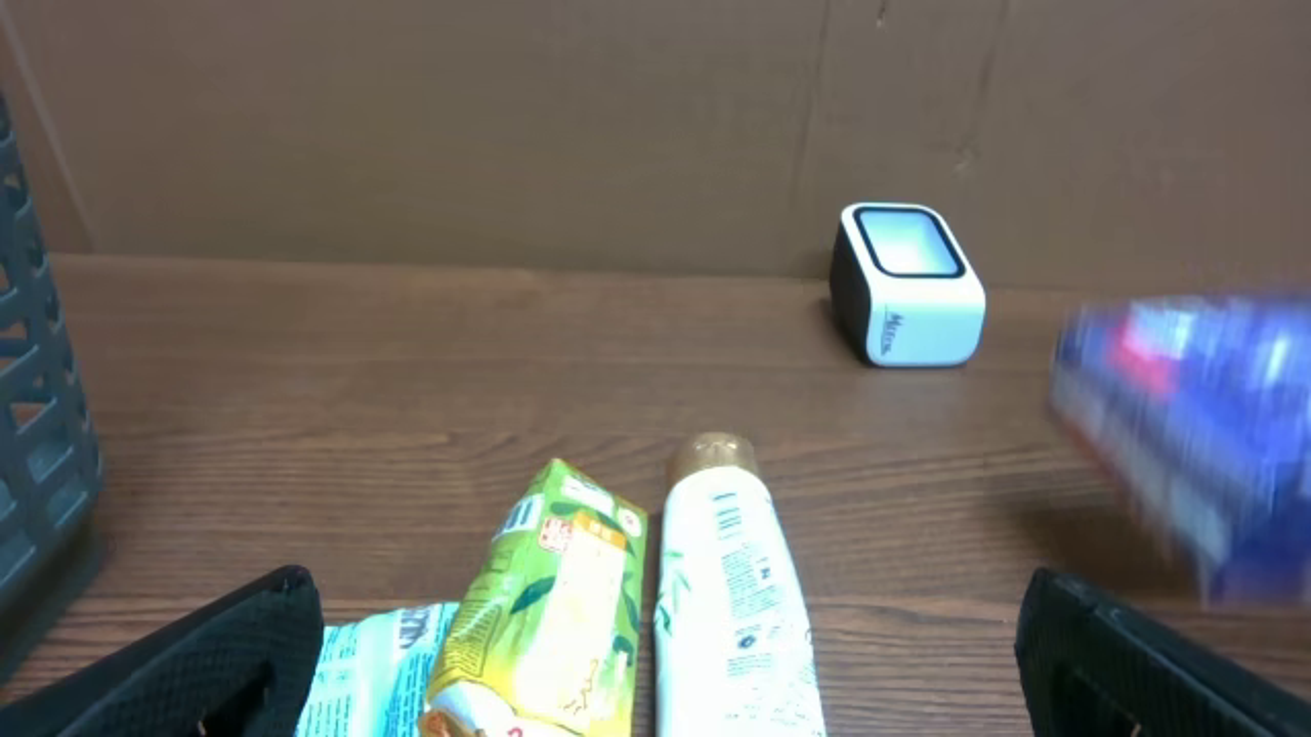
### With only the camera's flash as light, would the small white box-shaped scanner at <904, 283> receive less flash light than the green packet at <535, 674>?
yes

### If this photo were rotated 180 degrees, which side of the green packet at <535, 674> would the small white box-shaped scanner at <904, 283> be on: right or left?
left

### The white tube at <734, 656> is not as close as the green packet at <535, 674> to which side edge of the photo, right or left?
left

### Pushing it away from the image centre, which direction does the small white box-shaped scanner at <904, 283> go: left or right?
right

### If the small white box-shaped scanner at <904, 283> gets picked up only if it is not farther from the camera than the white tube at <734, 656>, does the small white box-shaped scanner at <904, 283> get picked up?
no

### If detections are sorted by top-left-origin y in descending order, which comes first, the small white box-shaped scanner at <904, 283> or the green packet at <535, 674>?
the green packet

